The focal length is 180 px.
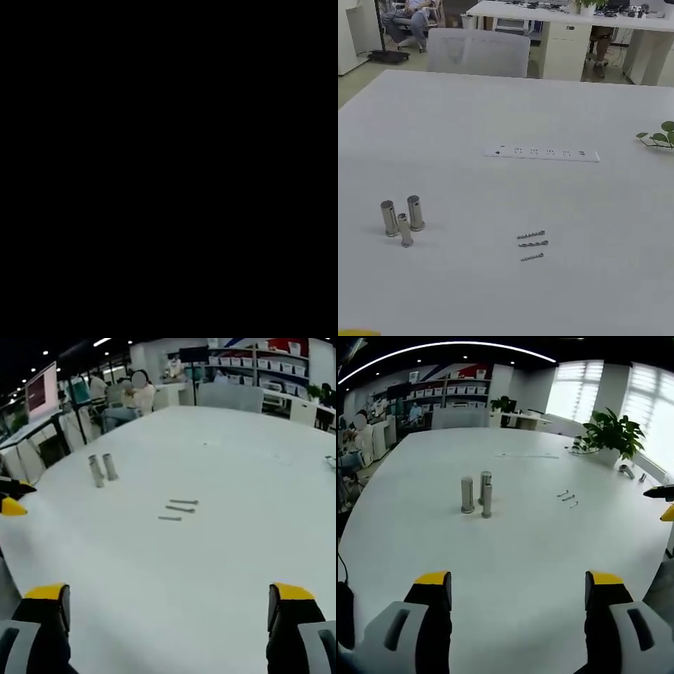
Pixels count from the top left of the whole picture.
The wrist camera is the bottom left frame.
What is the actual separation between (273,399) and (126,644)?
447.5 centimetres

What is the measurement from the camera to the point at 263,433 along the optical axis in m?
0.582

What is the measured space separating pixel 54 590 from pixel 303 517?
0.361 metres

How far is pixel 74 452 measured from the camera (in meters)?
0.638

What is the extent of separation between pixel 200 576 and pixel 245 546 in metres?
0.082

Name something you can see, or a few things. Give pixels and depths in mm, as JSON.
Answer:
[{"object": "pins", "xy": [109, 467], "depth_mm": 404}]

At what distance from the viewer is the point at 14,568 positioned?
0.243 m

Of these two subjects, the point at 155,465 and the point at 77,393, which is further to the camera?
the point at 77,393

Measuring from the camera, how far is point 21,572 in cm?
23.6

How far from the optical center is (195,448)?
19.87 inches

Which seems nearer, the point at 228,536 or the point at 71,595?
the point at 71,595

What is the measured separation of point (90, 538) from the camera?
0.951ft

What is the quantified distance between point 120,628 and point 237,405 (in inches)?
45.20

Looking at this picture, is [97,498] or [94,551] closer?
[94,551]

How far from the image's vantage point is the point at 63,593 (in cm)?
6.0

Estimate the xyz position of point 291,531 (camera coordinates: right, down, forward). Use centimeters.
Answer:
(20.3, 4.2, 24.8)

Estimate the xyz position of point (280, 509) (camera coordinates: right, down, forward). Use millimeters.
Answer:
(208, 6, 288)

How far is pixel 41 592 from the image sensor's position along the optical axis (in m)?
0.056
